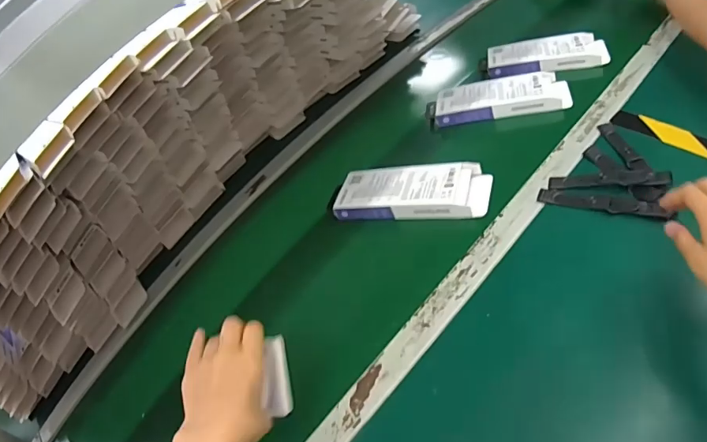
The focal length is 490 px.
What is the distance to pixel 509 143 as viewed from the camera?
66.6cm

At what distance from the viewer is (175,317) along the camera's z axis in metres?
0.746

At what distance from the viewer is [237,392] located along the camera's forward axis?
1.131 feet

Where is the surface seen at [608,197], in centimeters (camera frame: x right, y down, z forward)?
(29.3, -3.5, 51.1)

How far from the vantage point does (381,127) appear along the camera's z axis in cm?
82.7

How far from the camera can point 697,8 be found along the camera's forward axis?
0.534 m

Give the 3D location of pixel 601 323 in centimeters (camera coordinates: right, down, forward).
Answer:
(25.0, 9.9, 43.9)

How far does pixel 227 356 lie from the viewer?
384 millimetres

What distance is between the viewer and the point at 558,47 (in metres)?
0.740

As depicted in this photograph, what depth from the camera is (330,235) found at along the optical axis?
2.258ft

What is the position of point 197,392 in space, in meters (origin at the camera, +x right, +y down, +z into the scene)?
(-0.127, 0.129, 0.352)

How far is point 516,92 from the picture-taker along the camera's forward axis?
2.285ft
